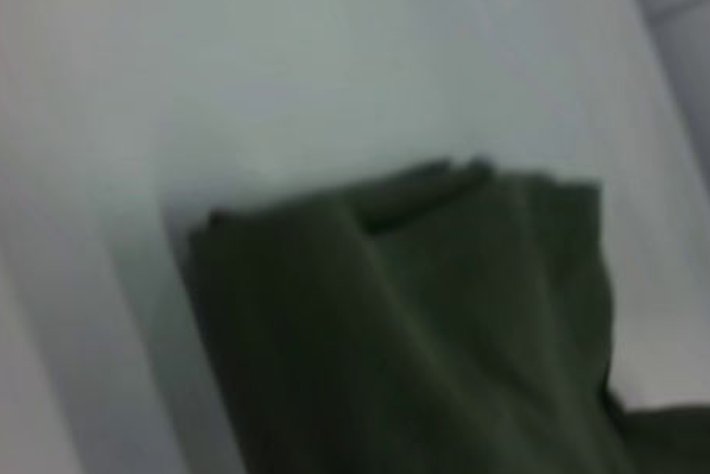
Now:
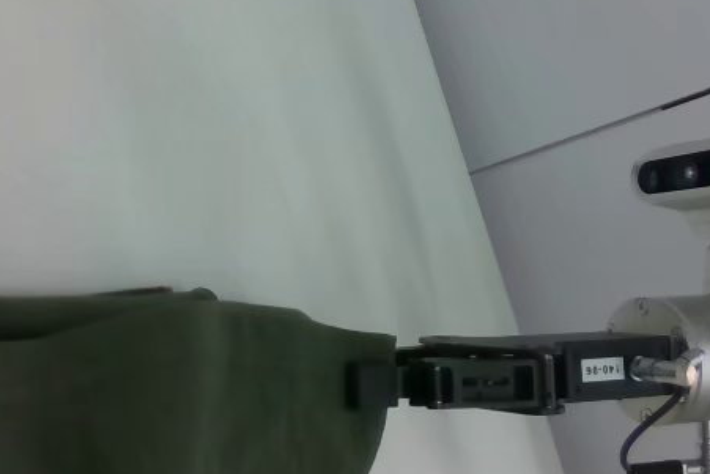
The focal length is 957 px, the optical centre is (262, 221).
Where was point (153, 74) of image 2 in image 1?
out of view
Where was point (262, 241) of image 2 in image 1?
[427, 86]
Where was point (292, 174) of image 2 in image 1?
[456, 8]
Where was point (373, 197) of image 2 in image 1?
[550, 32]
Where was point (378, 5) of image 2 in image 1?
out of view
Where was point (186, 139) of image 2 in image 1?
out of view
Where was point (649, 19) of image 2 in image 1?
out of view
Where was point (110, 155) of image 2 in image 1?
out of view
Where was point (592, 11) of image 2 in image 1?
out of view
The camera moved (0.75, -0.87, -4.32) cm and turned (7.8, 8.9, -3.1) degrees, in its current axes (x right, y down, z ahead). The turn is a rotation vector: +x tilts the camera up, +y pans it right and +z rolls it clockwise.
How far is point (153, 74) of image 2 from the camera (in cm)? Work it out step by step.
Same point in image 1: out of view, so can't triangulate
Estimated depth ~ 41.6 cm
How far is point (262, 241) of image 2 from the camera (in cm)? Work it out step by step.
Same point in image 1: (427, 86)
Lens distortion: small
With the camera's turn undone = (427, 86) rotated by (-7.8, -8.9, 3.1) degrees = (279, 223)
Parallax in y = 223 - 241 = -18 px
Pixels from centre = 223 - 221 = 2 px
Depth = (focal length * move down - pixels from centre * move ahead) / parallax = (957 * (-0.87) - 2 * (-4.32)) / (-18) = (-832.59 - (-8.64)) / (-18) = -823.95 / (-18) = 45.8 cm
